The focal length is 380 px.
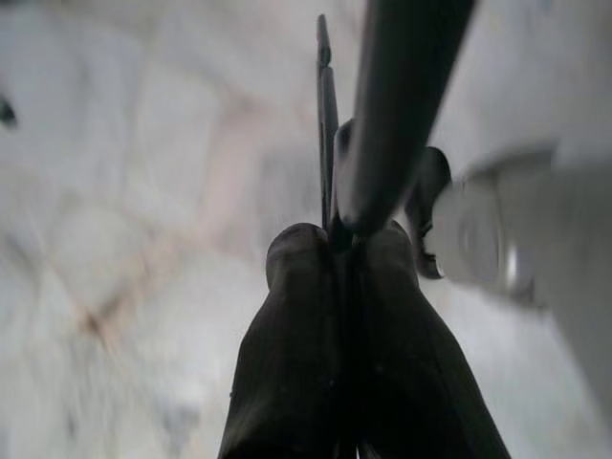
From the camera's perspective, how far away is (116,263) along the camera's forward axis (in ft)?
2.172

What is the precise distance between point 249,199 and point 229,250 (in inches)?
3.57

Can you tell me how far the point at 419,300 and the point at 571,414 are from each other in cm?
64.7

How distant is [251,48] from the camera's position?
56.7cm

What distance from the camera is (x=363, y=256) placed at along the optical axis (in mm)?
81

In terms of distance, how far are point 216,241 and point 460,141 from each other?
0.404m

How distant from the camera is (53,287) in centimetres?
69.1

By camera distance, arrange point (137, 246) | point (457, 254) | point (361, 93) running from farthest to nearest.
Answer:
point (137, 246) → point (457, 254) → point (361, 93)

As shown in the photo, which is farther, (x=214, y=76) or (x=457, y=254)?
(x=214, y=76)

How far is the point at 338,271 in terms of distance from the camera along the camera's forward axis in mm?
80

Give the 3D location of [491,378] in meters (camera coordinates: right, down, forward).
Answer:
(0.274, 0.215, 0.561)

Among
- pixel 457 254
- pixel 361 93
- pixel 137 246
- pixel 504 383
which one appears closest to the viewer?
pixel 361 93

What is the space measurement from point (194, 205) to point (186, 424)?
38.3 cm

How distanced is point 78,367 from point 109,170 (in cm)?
36.8

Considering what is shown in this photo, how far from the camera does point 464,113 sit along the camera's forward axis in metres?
0.535

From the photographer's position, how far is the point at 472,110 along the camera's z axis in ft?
1.749

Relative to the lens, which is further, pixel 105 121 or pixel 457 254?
pixel 105 121

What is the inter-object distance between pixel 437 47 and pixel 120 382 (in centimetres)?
78.5

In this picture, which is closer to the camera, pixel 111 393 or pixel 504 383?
pixel 504 383

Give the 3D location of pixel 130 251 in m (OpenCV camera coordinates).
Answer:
(-0.303, 0.031, 0.655)

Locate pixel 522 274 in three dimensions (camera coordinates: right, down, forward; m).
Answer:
(0.120, 0.023, 0.210)

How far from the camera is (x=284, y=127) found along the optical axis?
0.578 m

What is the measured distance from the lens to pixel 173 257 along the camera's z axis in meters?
0.641
